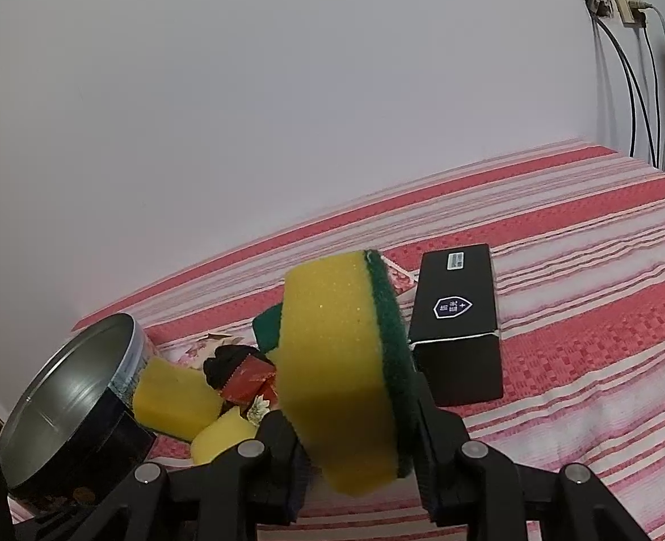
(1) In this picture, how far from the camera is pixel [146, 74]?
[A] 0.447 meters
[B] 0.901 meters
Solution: [A] 0.447 meters
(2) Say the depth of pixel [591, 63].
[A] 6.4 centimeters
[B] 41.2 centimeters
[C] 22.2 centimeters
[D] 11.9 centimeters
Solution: [B] 41.2 centimeters
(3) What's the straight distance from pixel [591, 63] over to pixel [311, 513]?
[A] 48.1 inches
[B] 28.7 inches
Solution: [B] 28.7 inches
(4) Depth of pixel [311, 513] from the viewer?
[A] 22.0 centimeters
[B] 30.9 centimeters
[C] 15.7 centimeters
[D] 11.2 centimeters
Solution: [C] 15.7 centimeters
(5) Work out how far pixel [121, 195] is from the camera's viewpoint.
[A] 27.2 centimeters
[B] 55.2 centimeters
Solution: [B] 55.2 centimeters
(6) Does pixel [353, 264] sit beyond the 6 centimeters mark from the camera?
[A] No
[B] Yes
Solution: [B] Yes
